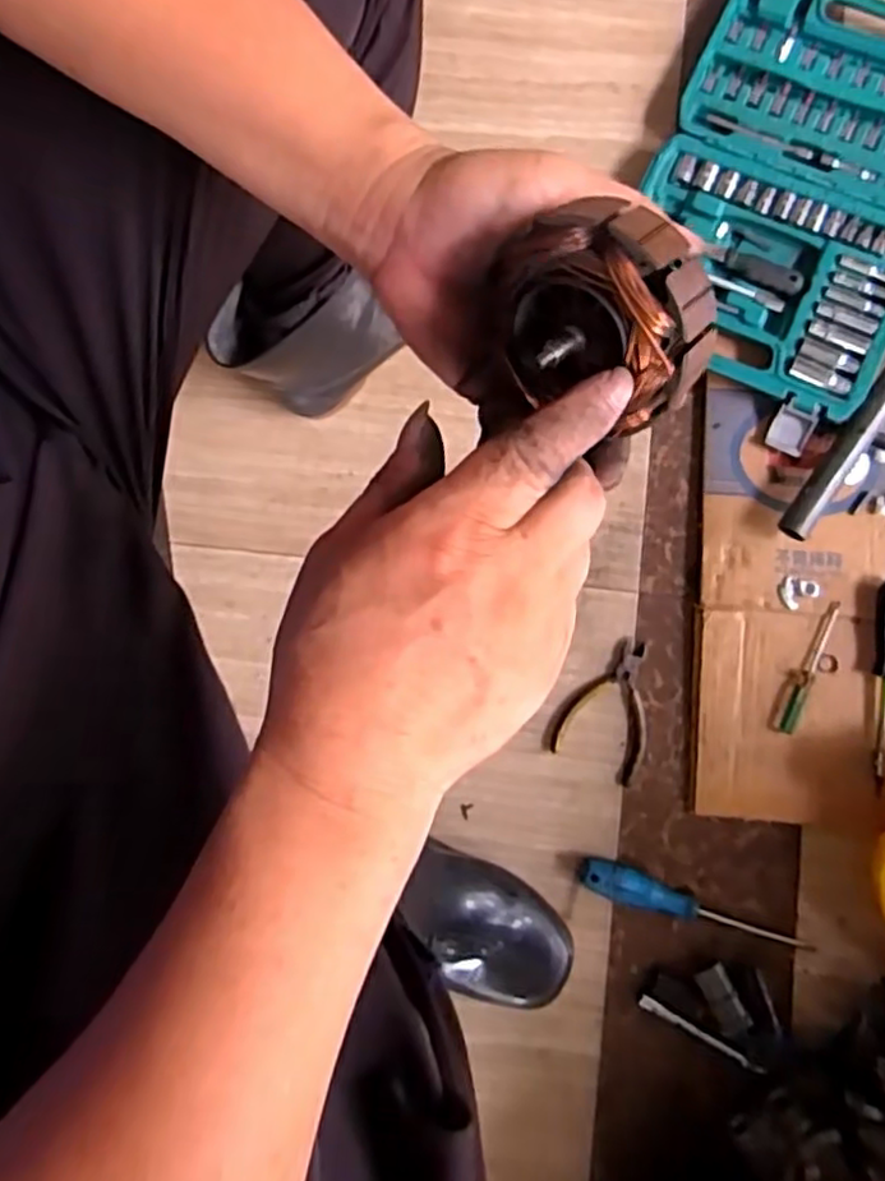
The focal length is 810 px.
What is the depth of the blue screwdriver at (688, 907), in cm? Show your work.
Edge pixels: (576, 867), (806, 951)
Real span parallel to the image plane ~ 19.8 cm
Span in the image = sqrt((806 - 576)**2 + (951 - 867)**2) = 245 px
Depth = focal length * real span / span in the image = 810 * 19.8 / 245 = 65.5 cm
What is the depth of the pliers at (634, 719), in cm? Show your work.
Edge pixels: (621, 639), (621, 788)
Real span parallel to the image plane ~ 12.8 cm
Span in the image = 788 - 639 = 149 px
Depth = focal length * real span / span in the image = 810 * 12.8 / 149 = 69.6 cm
